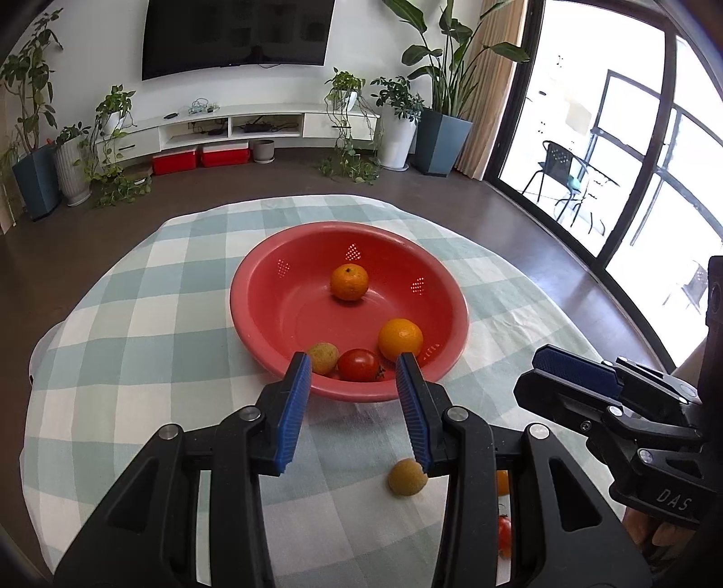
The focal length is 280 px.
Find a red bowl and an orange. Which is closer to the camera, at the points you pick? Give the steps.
Red bowl: at (284, 309), depth: about 26.2 cm
Orange: at (400, 335), depth: about 22.5 cm
Depths: 22.5 < 26.2
Answer: orange
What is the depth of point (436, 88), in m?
1.671
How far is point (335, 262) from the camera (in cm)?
29.9
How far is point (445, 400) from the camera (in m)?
0.087
